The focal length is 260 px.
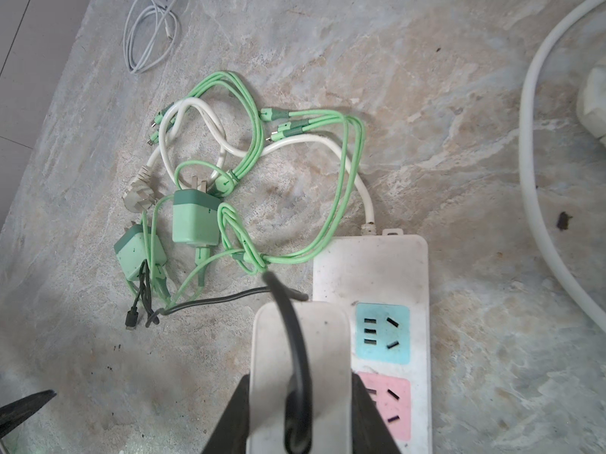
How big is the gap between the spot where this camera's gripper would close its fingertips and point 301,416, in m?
0.02

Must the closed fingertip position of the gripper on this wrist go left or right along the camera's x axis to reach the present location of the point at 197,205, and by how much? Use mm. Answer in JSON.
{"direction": "left", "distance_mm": 95}

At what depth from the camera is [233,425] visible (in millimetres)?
67

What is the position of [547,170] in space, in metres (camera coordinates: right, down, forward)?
(0.165, -0.035, 0.176)

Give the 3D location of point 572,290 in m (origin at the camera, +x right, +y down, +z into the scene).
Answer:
(0.163, 0.036, 0.153)

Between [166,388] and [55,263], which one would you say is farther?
[55,263]

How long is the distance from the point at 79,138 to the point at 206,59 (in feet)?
0.78

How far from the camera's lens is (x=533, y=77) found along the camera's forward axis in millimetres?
187

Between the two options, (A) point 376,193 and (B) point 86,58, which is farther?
(B) point 86,58

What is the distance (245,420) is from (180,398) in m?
0.23

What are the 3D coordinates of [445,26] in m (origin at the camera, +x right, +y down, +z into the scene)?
(0.117, -0.152, 0.221)

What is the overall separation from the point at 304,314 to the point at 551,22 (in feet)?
0.87

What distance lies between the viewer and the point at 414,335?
0.521 ft

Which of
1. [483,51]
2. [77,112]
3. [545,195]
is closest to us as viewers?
[545,195]

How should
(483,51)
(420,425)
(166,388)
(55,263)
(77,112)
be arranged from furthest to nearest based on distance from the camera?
1. (77,112)
2. (55,263)
3. (166,388)
4. (483,51)
5. (420,425)

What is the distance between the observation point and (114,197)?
33.8cm

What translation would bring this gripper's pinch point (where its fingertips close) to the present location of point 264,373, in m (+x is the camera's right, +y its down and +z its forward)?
(-0.011, -0.013, -0.013)

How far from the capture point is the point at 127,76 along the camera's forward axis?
0.37 metres

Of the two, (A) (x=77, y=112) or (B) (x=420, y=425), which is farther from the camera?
(A) (x=77, y=112)

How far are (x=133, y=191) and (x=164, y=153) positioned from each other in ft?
0.17

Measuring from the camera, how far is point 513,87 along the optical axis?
0.636 feet

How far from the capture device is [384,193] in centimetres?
21.3

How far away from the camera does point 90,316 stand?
0.32 meters

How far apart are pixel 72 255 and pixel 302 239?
339mm

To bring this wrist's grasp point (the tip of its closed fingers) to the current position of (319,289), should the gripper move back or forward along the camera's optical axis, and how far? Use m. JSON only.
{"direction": "forward", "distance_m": 0.096}

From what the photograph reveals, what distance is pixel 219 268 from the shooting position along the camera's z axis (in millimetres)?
258

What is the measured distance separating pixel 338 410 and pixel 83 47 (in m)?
0.60
